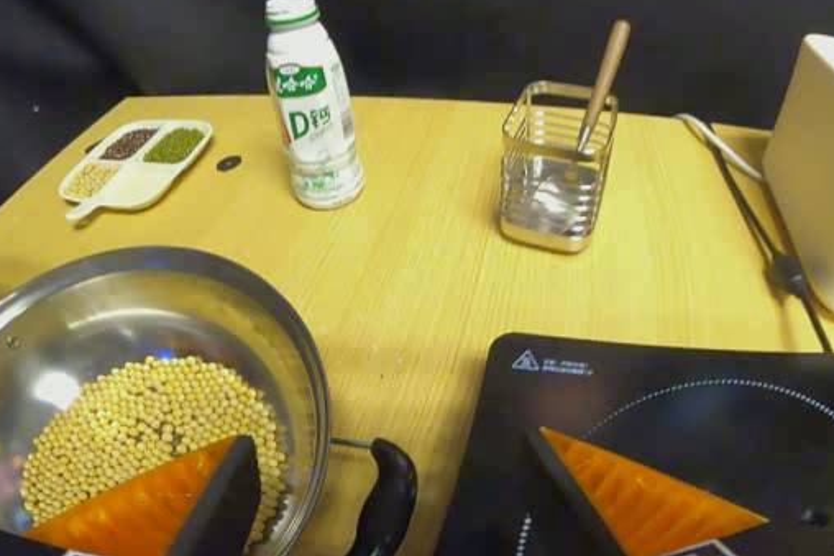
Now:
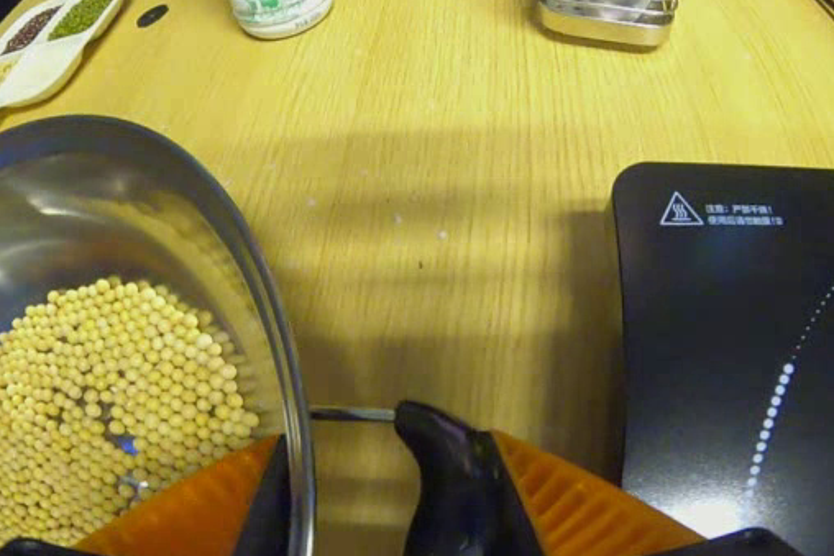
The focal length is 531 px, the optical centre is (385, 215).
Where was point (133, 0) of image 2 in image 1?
[215, 144]
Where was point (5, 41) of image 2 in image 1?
[105, 147]
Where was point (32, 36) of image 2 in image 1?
[129, 151]
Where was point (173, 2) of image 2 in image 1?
[245, 155]
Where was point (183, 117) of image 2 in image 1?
[244, 254]
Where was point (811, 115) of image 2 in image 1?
[685, 305]
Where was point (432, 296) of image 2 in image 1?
[382, 397]
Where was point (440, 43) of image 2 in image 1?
[429, 233]
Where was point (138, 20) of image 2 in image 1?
[218, 164]
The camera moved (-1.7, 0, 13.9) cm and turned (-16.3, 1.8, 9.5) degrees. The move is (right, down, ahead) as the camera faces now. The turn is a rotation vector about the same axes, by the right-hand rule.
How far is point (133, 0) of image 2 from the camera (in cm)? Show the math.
In image 1: (215, 144)
Lens distortion: too large to triangulate
Estimated depth ≈ 42.0 cm
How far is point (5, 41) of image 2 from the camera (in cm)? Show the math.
In image 1: (105, 147)
Lens distortion: too large to triangulate
Estimated depth ≈ 39.9 cm
